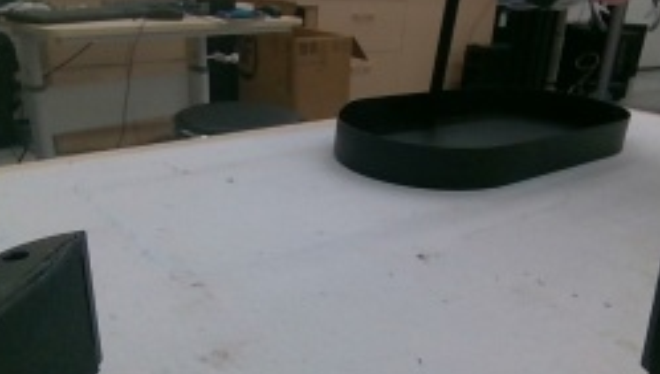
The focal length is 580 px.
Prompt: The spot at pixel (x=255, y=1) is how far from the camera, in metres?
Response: 2.44

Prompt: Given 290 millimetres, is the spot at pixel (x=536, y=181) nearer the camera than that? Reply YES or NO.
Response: NO.

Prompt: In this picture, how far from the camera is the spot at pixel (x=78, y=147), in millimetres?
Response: 1896

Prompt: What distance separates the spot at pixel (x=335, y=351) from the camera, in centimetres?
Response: 22

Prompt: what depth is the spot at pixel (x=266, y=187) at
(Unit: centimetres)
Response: 39

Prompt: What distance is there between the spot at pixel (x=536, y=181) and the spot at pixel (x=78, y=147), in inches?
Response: 70

